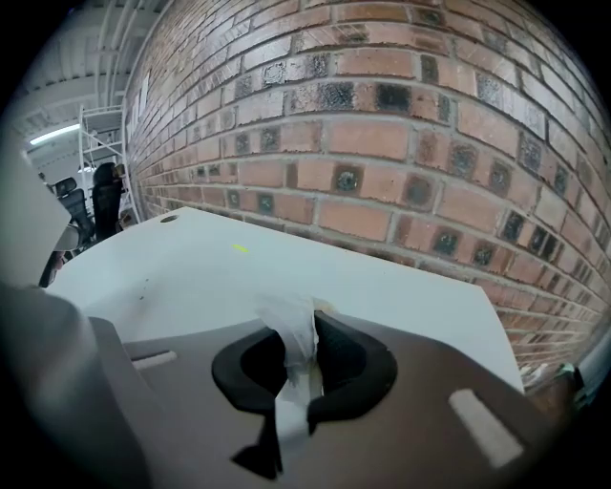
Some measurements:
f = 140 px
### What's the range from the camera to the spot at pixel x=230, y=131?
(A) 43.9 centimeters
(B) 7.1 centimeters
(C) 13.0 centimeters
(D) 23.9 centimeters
(D)

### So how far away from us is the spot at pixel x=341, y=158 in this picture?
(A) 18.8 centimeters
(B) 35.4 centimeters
(A)

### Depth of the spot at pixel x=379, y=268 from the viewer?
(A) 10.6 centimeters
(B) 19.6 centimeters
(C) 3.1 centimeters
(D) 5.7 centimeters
(B)

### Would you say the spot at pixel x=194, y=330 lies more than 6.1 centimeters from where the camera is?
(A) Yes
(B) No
(A)

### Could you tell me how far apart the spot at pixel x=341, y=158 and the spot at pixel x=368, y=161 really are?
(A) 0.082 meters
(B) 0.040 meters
(B)

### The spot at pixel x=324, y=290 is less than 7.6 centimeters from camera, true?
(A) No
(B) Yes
(A)

